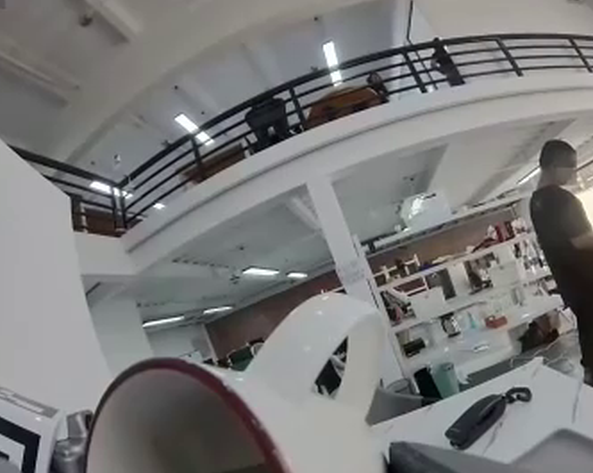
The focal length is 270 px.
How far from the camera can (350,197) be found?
13.206 feet

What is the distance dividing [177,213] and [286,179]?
122.1 cm

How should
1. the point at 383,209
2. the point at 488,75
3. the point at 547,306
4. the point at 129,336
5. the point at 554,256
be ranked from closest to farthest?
the point at 554,256 → the point at 547,306 → the point at 488,75 → the point at 129,336 → the point at 383,209

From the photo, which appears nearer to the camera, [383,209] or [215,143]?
[215,143]

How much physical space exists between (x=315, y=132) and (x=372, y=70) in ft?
3.843

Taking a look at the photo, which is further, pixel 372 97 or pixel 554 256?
pixel 372 97

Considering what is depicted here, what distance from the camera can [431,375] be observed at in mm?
1854

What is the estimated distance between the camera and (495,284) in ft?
6.982

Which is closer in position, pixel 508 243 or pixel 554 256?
pixel 554 256

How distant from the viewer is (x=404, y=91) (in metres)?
3.037

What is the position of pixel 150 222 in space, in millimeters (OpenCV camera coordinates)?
(-1636, -211, 3107)

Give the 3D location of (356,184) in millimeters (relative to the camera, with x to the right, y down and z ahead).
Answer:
(793, -731, 3731)

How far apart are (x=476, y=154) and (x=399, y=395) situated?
3.758m

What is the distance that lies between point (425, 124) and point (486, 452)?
2.783 metres

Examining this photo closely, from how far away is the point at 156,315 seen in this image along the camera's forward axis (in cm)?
534.7

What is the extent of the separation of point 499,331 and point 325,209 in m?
2.077

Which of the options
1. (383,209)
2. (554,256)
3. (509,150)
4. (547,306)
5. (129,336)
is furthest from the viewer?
(383,209)

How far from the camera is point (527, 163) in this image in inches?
140.17

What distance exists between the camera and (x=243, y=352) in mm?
5489

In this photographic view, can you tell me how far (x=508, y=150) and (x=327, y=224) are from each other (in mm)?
3337

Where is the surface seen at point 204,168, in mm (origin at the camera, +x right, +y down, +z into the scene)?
(-1072, -798, 3303)

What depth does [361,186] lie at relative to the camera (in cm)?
379.2

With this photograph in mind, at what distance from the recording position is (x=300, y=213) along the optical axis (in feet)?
11.627
